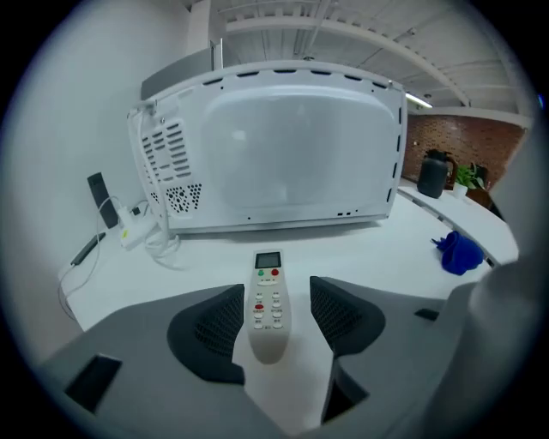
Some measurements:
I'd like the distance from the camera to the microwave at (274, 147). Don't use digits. fourteen centimetres
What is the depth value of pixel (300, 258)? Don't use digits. eighteen centimetres
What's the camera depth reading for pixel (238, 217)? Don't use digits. twenty centimetres
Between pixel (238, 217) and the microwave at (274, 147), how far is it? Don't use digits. twelve centimetres
